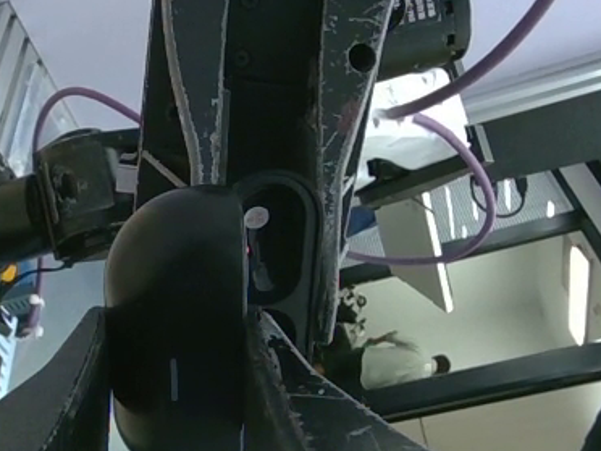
Judging by eye, the point at (498, 338) is 182 in from the camera.
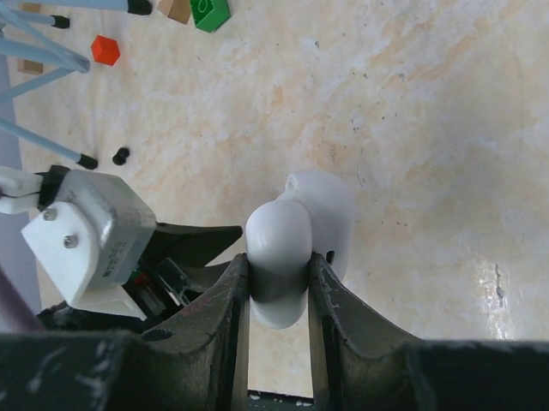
Judging by eye, the point at (455, 97) is 10 in from the camera.
